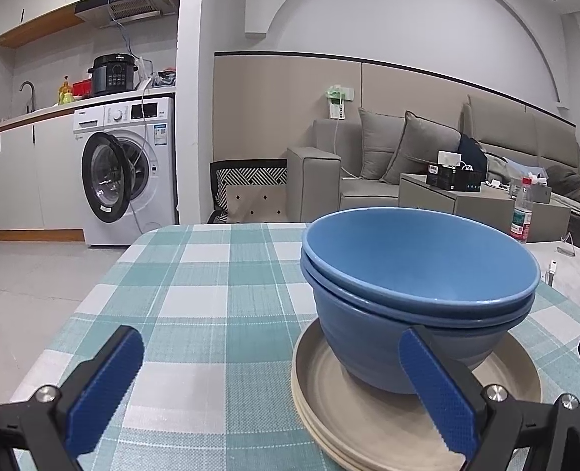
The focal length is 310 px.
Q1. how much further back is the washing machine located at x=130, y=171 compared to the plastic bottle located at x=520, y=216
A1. approx. 52.8 cm

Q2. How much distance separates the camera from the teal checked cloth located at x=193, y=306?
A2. approx. 32.7 cm

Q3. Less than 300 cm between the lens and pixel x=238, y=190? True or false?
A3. true

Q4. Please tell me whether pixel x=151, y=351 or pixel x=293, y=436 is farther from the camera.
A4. pixel x=151, y=351

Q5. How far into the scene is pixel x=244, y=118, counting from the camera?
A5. approx. 199.5 cm

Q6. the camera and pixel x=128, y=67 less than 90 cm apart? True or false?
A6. false

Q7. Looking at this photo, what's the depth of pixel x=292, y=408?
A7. approx. 19.8 cm

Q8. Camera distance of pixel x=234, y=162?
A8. approx. 205.1 cm

